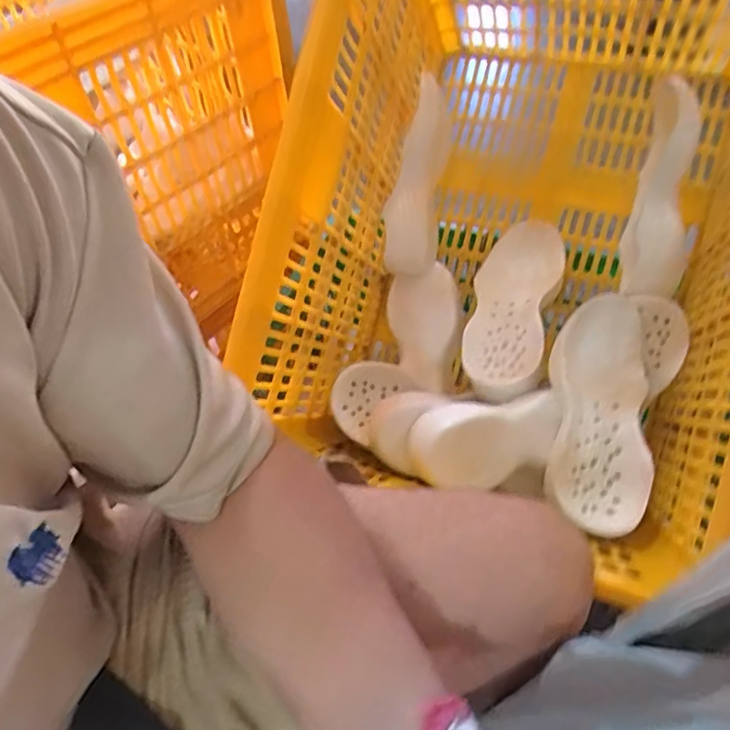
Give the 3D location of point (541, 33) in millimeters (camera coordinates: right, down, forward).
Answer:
(241, -454, 810)

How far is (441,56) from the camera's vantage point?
2.807 feet

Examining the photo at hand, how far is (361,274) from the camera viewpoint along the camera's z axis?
0.837m

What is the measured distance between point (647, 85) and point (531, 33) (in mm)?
397

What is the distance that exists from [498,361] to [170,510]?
1.741ft

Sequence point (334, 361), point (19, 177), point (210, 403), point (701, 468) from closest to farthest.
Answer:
point (19, 177) < point (210, 403) < point (701, 468) < point (334, 361)

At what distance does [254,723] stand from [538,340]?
1.902ft

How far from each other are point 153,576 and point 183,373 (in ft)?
0.510

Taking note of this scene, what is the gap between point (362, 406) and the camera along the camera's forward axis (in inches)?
30.37

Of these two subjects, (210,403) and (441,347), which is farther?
(441,347)

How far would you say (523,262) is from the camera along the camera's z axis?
93.9 centimetres

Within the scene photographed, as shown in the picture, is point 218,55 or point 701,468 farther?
point 218,55

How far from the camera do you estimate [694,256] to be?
922 mm

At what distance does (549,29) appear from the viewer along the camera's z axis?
0.795 metres

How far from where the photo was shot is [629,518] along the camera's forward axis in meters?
0.628

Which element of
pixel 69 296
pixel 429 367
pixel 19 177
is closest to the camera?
pixel 19 177

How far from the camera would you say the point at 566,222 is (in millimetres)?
917

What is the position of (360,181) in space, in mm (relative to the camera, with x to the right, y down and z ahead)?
(-5, -226, 730)

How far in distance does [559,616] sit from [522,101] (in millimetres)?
824

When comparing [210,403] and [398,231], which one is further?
[398,231]

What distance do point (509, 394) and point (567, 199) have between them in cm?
35.9

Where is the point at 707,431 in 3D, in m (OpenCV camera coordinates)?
(0.325, 0.063, 0.562)

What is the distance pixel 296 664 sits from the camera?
30.9cm
